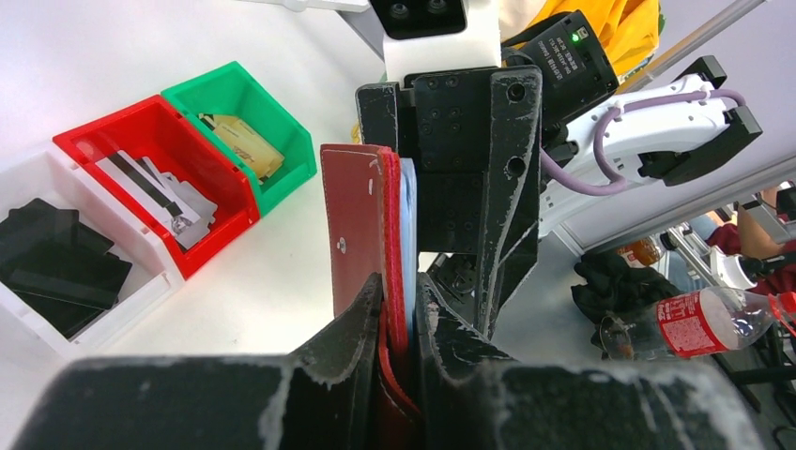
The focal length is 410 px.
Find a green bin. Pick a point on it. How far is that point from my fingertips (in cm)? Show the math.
Where the fingertips would meet: pixel (399, 277), depth ≈ 14.9 cm
Green bin: pixel (222, 93), depth ≈ 54.8 cm
Ahead = object depth - fingertip depth = 54.8 - 14.9 = 39.9 cm
Right of the fingertips ≈ -24.5 cm
Down from the fingertips ≈ -20.0 cm
Total distance = √(ahead² + right² + down²) = √(39.9² + (-24.5)² + (-20.0)²) = 50.9 cm
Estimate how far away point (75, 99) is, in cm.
48.7
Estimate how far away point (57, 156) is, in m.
0.383
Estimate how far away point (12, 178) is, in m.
0.374
